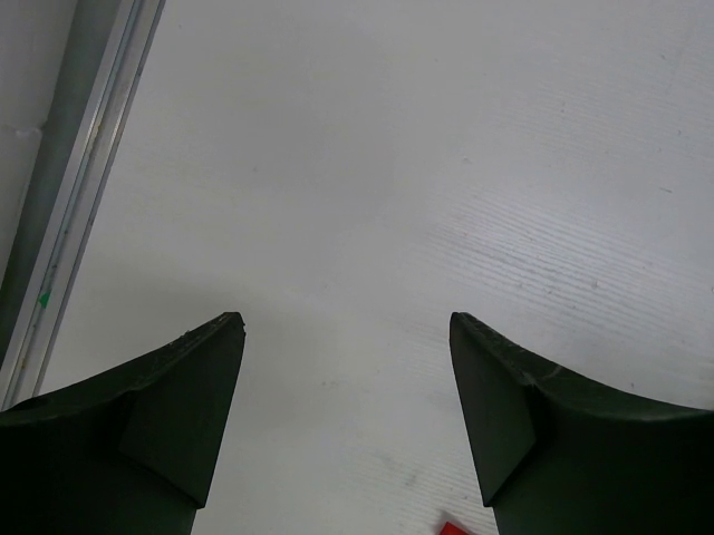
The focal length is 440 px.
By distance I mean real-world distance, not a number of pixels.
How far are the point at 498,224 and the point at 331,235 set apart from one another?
0.12m

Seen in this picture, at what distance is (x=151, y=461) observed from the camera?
86 millimetres

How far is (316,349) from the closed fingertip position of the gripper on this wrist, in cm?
17.8

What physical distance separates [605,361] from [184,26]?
40.0 centimetres

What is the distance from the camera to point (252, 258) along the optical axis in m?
0.32

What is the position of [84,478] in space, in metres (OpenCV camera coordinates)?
(-0.042, 0.031, 0.066)

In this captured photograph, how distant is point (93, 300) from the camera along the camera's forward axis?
321 millimetres

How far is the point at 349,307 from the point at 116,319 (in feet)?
0.57

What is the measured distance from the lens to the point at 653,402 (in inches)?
2.97

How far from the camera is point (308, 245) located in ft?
1.05

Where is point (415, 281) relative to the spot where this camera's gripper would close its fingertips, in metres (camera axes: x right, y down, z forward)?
(0.046, -0.011, 0.171)

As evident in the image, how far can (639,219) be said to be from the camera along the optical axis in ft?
1.05

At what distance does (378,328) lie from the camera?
32.0 cm

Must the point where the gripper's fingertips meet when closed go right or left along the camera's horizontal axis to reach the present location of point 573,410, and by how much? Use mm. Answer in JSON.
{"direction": "right", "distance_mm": 38}

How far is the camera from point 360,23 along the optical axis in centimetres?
32.1

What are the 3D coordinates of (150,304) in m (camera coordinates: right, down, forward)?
(-0.155, 0.023, 0.321)

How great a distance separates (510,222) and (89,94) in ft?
1.20

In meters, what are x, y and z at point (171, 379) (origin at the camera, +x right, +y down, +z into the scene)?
(-0.041, 0.023, 0.095)

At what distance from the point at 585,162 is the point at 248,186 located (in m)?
0.25

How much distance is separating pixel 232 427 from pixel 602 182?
32.8 cm

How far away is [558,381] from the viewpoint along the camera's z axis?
8.5 centimetres

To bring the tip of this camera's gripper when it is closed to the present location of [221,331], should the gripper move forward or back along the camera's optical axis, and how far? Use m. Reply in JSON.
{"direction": "back", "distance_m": 0.021}
